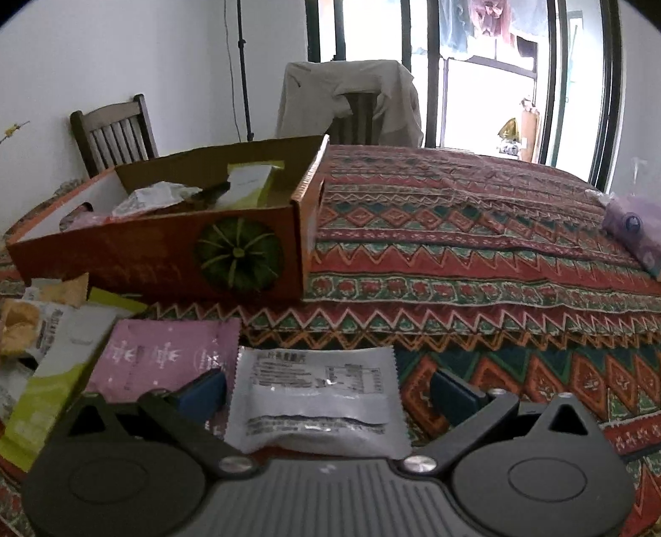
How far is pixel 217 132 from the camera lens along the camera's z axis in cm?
176.4

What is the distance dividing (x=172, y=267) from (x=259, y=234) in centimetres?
7.1

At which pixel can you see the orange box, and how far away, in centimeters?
[159,251], 18.8 centimeters

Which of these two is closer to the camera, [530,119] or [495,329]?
[495,329]

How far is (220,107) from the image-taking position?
1682mm

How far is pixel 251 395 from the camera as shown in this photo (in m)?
0.115

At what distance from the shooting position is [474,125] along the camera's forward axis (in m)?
3.056

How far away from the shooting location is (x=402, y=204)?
344 millimetres

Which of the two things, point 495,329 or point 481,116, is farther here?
point 481,116

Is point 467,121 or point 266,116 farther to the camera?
point 467,121

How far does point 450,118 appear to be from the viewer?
2999 millimetres

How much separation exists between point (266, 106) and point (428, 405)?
75.43 inches

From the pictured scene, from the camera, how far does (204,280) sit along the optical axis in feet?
0.656

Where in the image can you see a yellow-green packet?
[46,398]

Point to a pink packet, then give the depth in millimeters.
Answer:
(168,353), 146 millimeters

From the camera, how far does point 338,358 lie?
0.429 feet

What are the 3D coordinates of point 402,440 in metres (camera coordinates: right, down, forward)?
(0.028, 0.064, 0.104)

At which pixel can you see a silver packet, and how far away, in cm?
(315, 398), 11.4 cm

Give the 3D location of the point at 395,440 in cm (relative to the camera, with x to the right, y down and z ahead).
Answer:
(2.5, 6.4, 10.3)

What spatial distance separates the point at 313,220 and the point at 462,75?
3530mm

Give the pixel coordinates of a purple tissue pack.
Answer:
[636,229]

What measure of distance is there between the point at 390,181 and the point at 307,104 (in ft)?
2.677
